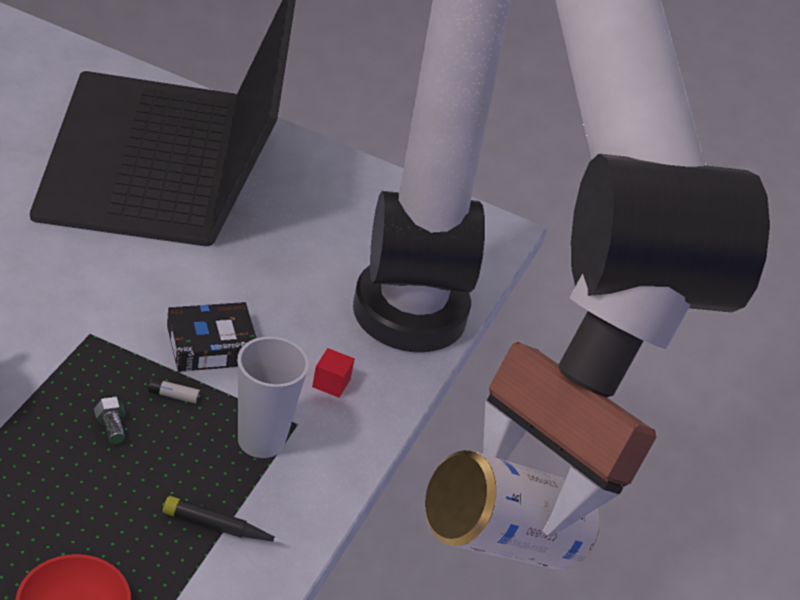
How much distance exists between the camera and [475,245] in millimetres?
1429

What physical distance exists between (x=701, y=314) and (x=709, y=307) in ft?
6.602

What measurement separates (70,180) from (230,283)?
0.790 ft

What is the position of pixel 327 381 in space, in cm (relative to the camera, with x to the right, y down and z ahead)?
(-7.5, 8.5, 141.6)

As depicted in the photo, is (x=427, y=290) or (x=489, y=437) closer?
(x=489, y=437)

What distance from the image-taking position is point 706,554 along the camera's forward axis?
2407mm

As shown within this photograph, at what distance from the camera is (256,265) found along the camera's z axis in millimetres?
1559

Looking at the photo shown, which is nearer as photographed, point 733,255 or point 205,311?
point 733,255

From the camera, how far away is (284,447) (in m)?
1.361

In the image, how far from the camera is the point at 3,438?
1309 millimetres

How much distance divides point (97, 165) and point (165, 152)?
0.286ft

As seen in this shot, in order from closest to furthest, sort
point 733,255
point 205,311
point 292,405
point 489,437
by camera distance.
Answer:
point 733,255, point 489,437, point 292,405, point 205,311

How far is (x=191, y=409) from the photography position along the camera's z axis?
4.519 ft

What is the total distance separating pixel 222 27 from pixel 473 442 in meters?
1.449

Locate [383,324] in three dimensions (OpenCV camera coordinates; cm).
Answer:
(-1.8, 2.7, 147.6)

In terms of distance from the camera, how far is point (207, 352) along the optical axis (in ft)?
4.608

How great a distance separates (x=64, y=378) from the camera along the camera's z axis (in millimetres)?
1380
